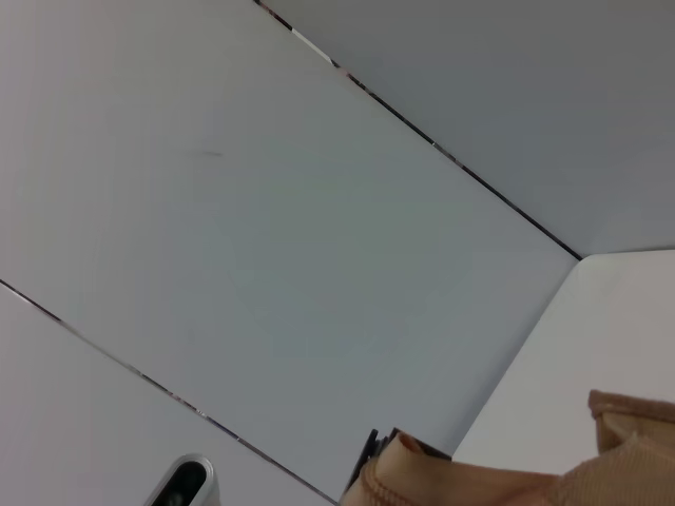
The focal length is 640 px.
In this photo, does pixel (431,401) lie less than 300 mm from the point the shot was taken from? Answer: No
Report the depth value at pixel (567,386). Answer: Approx. 63.3 cm
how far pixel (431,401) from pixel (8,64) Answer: Approx. 58.8 cm
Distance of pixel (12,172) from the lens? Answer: Approx. 66.4 cm
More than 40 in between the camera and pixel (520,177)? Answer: No
